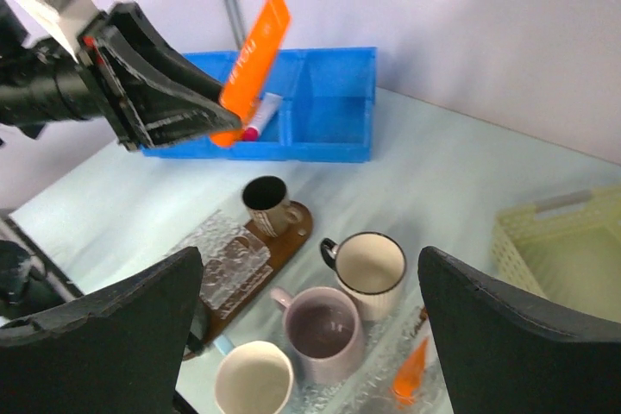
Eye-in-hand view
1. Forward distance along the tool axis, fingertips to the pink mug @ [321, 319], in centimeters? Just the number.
12.0
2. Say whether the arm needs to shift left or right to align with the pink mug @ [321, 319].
right
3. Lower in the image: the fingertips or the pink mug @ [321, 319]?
the pink mug @ [321, 319]
